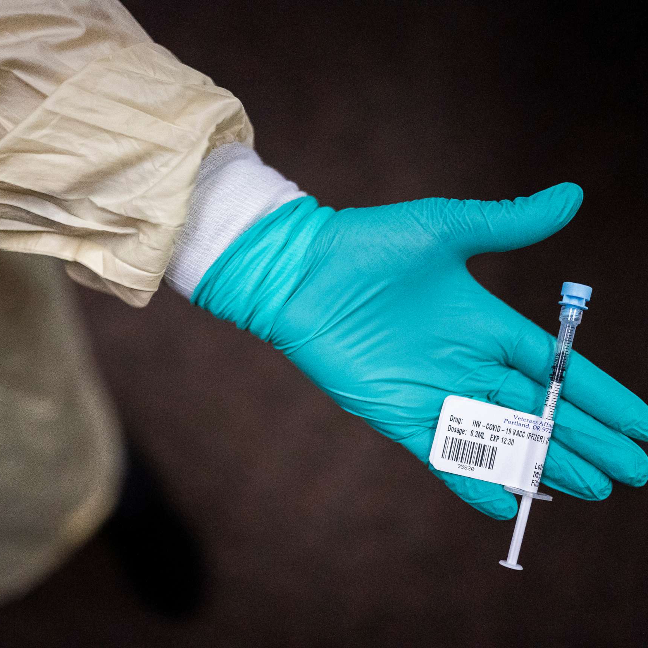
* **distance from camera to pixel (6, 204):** 27.1 cm
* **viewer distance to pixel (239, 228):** 31.7 cm
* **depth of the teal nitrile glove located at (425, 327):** 35.2 cm
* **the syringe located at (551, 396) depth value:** 33.1 cm
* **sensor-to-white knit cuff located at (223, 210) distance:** 31.5 cm
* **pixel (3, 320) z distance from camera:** 34.0 cm
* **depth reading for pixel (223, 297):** 32.8 cm
